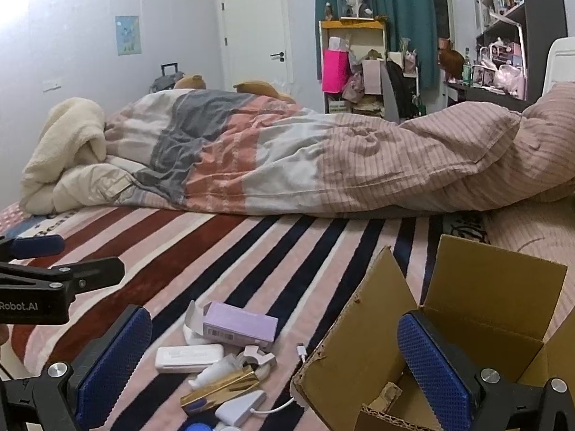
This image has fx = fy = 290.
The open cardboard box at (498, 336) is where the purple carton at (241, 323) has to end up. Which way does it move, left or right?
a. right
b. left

a

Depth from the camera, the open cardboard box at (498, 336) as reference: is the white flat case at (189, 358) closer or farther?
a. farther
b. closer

a

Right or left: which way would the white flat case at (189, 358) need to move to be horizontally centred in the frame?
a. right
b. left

a

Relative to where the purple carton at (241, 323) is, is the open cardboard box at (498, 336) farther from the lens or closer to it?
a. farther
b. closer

b

